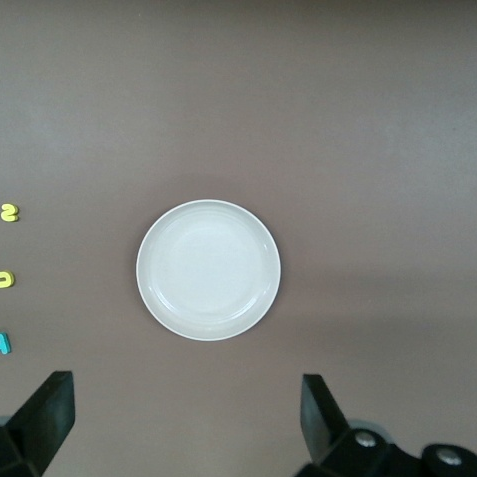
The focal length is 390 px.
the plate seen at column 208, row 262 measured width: 19.8 centimetres
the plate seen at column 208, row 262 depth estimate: 54.9 centimetres
